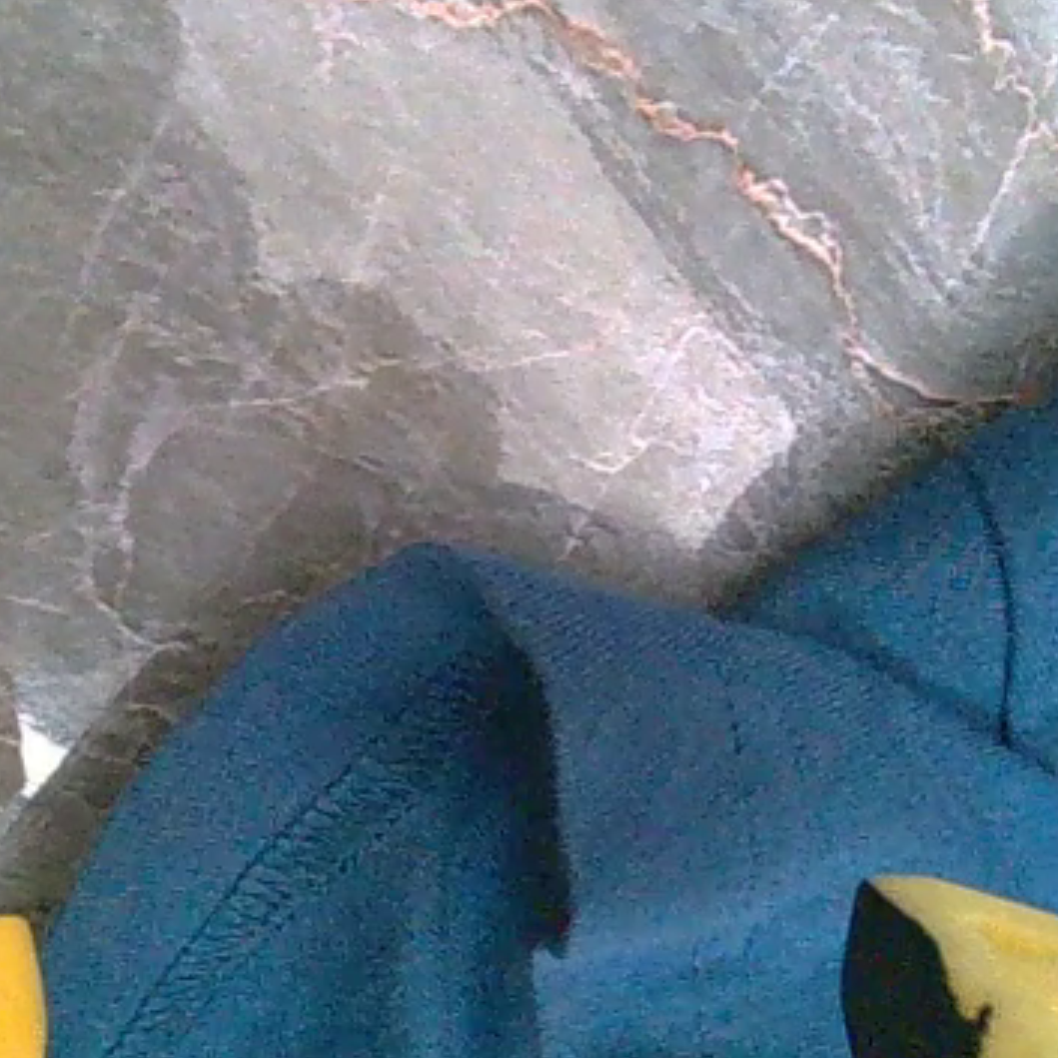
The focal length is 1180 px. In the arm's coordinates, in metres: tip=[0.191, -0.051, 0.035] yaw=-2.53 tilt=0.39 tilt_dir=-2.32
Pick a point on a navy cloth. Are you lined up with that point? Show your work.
Navy cloth: pixel (460, 918)
Going straight down, the gripper lands at: (388, 858)
Offset right in the image ≈ 0.006 m
Offset up in the image ≈ -0.007 m
Image right, in the arm's axes = (cos(yaw), sin(yaw)) = (cos(-2.53), sin(-2.53)) = (-0.819, -0.574)
Image up, in the arm's axes = (-sin(yaw), cos(yaw)) = (0.574, -0.819)
Move = offset right × image right + offset up × image up = 0.006 × (-0.819, -0.574) + (-0.007) × (0.574, -0.819) = (-0.009, 0.002) m
Target = tip + move = (0.191, -0.051) + (-0.009, 0.002) = (0.182, -0.049) m
Length of the move = √((-0.009)² + 0.002²) = 0.009 m
Lined up (within 0.02 m)? 0.009 < 0.02, so yes
